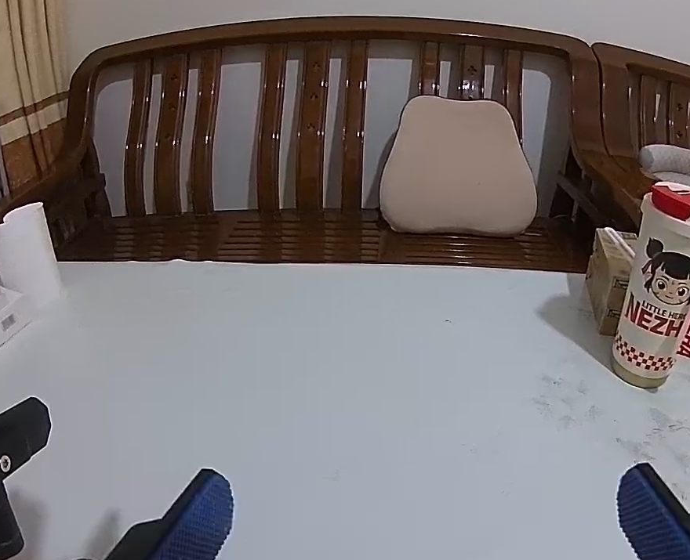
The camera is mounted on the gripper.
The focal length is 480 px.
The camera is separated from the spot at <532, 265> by 111 cm.
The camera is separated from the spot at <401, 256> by 116 cm.
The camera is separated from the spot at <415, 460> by 35 cm.
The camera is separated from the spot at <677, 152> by 118 cm.
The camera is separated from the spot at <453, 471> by 34 cm.
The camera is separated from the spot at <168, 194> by 148 cm.
